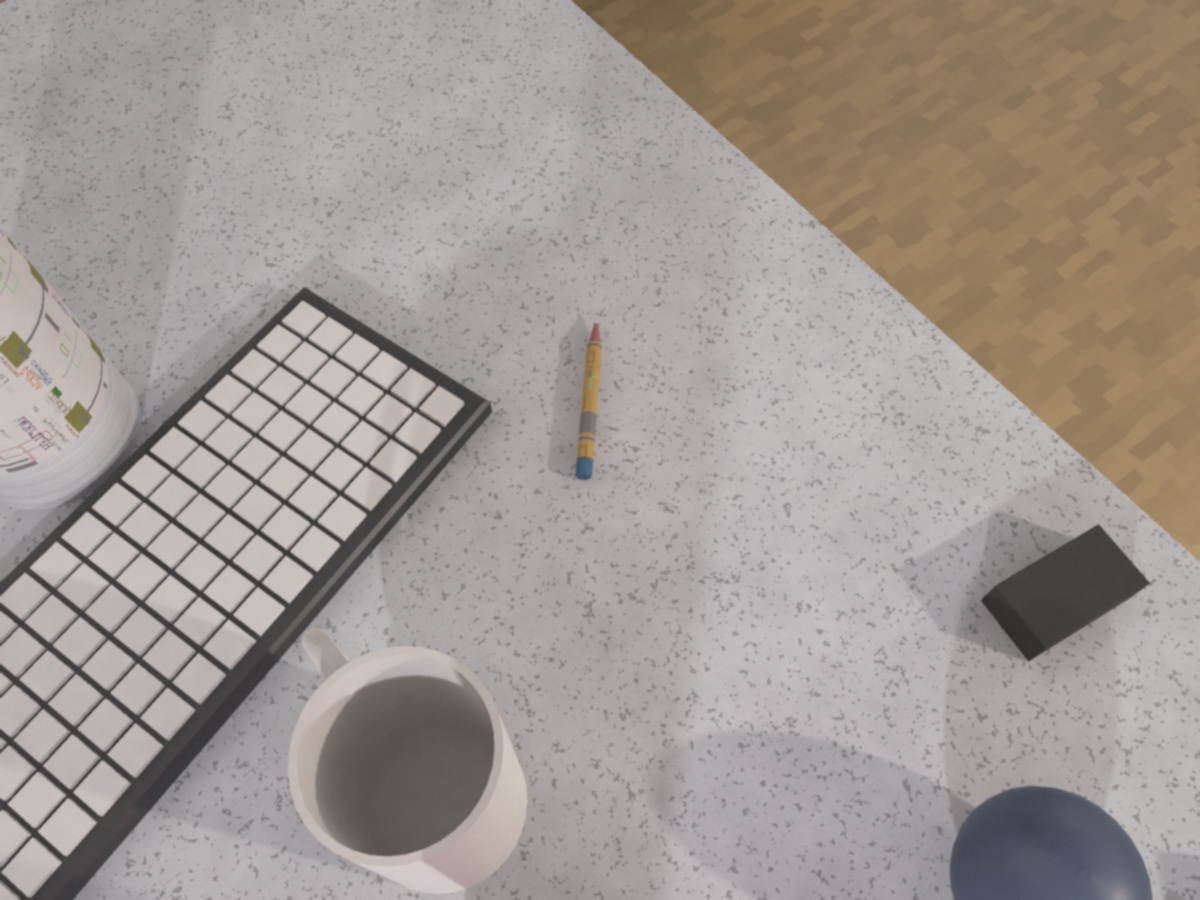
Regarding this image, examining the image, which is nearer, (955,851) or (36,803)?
(955,851)

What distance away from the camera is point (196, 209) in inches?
23.43

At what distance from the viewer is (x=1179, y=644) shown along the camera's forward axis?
46.7 cm

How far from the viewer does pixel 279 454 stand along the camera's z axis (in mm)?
502

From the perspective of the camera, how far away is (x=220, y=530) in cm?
48.0

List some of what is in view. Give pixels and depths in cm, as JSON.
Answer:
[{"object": "pen", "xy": [589, 405], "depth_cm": 52.0}]

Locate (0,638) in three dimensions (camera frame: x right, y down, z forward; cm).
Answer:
(-27.2, 8.6, 45.5)

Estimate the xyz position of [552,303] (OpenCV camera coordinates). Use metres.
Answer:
(-0.027, -0.082, 0.561)

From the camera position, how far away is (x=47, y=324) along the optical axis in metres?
0.439

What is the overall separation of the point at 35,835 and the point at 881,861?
1.164ft

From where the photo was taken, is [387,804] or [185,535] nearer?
[387,804]

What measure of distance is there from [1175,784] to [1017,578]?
108 mm

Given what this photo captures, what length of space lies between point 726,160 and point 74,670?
44.6 centimetres

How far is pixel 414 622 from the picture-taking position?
47.5 centimetres

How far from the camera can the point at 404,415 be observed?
0.508 meters

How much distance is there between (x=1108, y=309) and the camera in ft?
4.698

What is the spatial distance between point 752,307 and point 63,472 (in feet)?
1.192

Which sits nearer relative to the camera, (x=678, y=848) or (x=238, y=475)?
(x=678, y=848)
